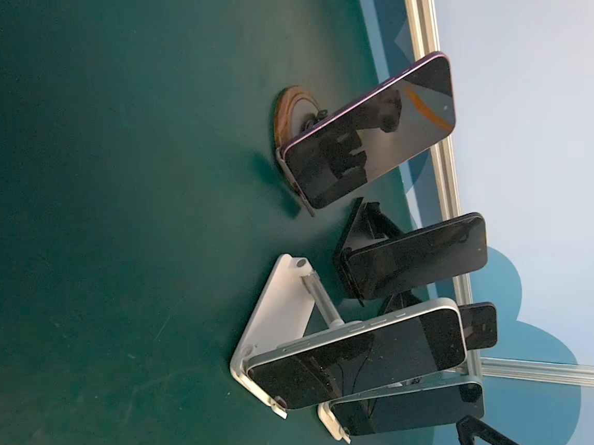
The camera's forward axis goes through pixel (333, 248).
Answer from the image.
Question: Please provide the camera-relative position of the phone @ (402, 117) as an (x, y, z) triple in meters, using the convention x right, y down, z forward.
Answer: (0.058, -0.113, 0.272)

